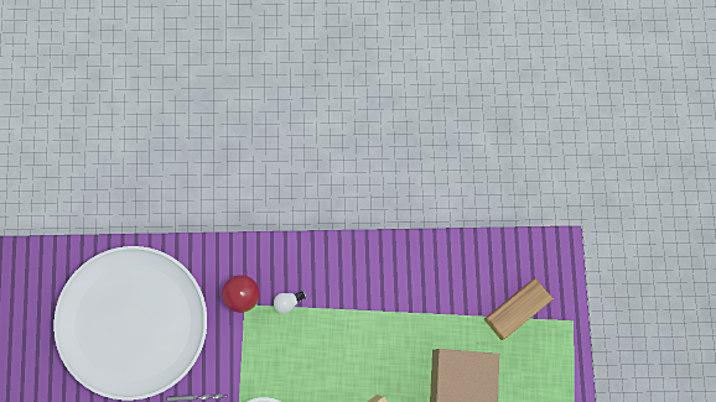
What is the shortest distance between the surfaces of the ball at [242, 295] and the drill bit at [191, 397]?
approx. 9.4 cm
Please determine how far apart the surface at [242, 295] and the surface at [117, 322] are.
approx. 15.5 cm
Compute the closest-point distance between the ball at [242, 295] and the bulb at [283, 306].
approx. 1.7 cm
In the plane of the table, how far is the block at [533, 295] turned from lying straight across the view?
approx. 39 degrees
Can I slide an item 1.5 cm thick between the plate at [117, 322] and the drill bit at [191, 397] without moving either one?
no
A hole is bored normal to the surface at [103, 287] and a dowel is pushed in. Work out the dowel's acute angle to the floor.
approx. 90 degrees
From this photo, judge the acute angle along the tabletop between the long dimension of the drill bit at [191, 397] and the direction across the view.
approx. 4 degrees
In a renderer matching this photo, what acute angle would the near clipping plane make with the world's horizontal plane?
approx. 13 degrees
